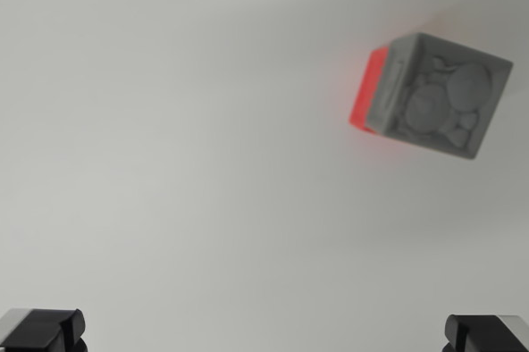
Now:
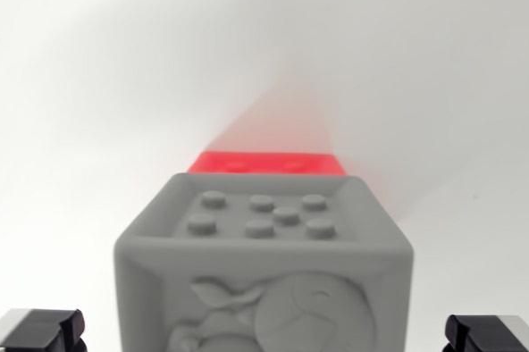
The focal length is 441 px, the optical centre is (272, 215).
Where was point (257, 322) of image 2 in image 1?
[450, 79]
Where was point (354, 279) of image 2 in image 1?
[489, 70]
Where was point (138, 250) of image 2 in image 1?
[424, 37]
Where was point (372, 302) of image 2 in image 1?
[492, 80]
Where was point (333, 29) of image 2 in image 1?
[463, 10]
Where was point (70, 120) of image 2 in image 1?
[310, 18]
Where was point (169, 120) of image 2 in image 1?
[362, 33]
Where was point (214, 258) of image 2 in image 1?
[446, 49]
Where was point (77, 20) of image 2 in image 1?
out of view
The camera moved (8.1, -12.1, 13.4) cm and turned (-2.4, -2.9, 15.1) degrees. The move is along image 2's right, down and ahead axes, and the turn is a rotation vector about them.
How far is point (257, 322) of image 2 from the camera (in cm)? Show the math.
In image 1: (450, 79)
Lens distortion: small
Without the rotation = (450, 79) rotated by (2.4, 2.9, -15.1) degrees = (433, 9)
Shift in y = 9 - 322 = -313 px
Pixels from centre = 9 - 215 = -206 px
Depth = (focal length · move down - pixels from centre · move ahead) / shift = (441 · (-12.1) - (-206) · 13.4) / (-313) = (-5336.1 - (-2760.4)) / (-313) = -2575.7 / (-313) = 8.2 cm
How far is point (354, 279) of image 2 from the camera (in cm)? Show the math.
In image 1: (489, 70)
Lens distortion: small
Without the rotation = (489, 70) rotated by (2.4, 2.9, -15.1) degrees = (471, -12)
Shift in y = -12 - 279 = -291 px
Pixels from centre = -12 - 215 = -227 px
Depth = (focal length · move down - pixels from centre · move ahead) / shift = (441 · (-12.1) - (-227) · 13.4) / (-291) = (-5336.1 - (-3041.8)) / (-291) = -2294.3 / (-291) = 7.9 cm
